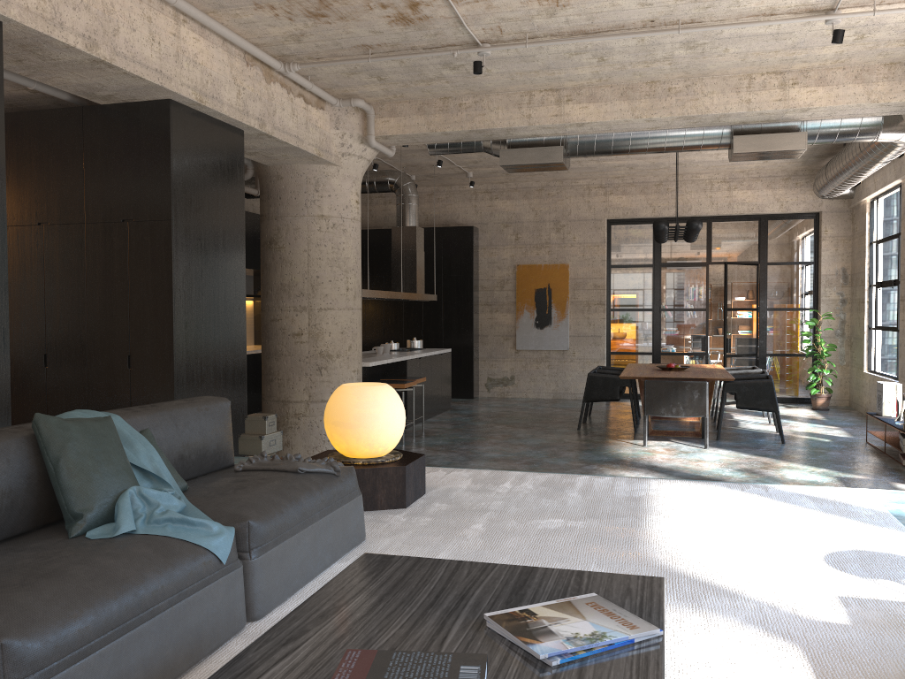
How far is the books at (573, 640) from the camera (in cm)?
182.3
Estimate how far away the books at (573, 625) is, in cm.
182.3
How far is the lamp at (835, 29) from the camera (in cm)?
559.7
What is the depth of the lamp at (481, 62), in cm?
628.4
